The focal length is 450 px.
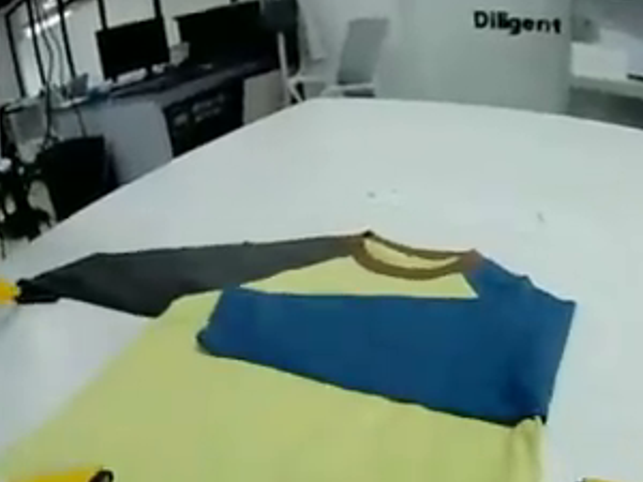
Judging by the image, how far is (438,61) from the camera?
8.427 ft

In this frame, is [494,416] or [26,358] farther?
[26,358]

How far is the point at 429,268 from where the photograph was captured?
17.22 inches

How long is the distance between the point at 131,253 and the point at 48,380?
0.225 m

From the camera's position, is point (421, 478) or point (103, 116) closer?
point (421, 478)

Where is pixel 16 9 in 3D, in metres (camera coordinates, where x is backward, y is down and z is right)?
(-4.692, -3.360, -4.292)

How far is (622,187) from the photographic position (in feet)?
1.893

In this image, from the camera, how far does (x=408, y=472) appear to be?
0.820ft

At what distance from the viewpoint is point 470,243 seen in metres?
0.482

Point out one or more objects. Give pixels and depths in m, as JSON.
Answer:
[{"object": "garment", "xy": [320, 457], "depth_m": 0.269}]

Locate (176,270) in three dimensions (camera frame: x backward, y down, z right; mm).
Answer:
(-492, 32, -163)

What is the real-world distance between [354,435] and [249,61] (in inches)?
105.74

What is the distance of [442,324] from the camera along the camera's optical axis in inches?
14.41

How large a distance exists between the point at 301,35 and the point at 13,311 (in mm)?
2471

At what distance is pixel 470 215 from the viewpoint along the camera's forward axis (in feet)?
1.768

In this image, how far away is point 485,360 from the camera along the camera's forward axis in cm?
32.1

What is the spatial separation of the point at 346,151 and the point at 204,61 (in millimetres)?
2498

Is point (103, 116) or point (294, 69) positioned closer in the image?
point (103, 116)
